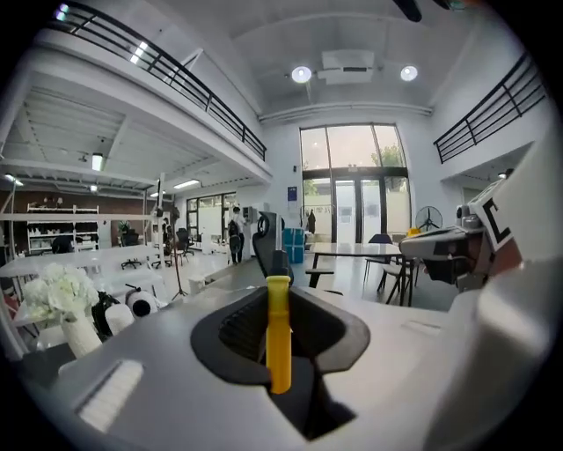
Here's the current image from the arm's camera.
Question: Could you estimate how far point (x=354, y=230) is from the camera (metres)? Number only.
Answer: 3.88

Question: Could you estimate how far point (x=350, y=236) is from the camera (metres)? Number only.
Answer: 3.92

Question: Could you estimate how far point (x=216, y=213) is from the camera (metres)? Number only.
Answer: 5.59

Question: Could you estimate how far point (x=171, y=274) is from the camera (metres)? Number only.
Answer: 2.91

